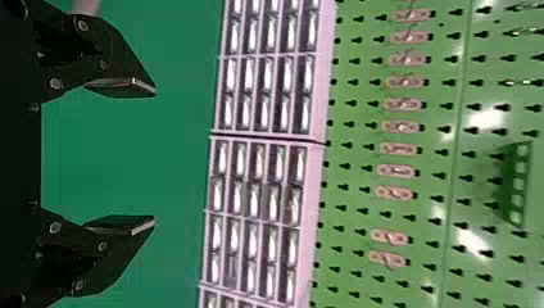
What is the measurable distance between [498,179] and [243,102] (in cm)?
54.7

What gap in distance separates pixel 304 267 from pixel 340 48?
51.1 centimetres

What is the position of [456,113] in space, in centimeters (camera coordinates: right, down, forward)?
(38.6, -9.1, 58.1)

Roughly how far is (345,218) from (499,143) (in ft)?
1.152

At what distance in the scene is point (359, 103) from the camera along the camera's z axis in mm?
648

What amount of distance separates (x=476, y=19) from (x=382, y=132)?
0.966ft

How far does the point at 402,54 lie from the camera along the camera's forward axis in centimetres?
61.7

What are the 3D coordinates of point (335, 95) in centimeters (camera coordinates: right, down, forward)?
(14.9, -14.7, 66.6)

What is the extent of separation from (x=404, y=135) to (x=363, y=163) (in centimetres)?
10.8

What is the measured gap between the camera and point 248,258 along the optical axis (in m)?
0.576

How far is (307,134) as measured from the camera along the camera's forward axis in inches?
21.08

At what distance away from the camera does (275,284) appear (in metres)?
0.550

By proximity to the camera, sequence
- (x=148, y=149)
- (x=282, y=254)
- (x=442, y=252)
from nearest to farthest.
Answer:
(x=148, y=149) → (x=282, y=254) → (x=442, y=252)

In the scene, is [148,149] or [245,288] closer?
[148,149]

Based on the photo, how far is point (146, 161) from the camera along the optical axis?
46.5cm

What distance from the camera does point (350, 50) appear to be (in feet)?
2.149

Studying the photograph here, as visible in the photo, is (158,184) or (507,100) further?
(507,100)

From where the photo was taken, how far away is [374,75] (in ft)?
2.091

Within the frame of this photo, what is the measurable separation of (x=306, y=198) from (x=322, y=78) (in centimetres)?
25.8

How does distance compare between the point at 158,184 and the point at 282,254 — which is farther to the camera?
the point at 282,254

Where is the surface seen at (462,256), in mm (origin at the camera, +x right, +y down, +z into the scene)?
(397, 208, 575)

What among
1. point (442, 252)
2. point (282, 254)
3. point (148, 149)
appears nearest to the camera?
point (148, 149)

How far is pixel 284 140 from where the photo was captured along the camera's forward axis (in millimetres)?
567
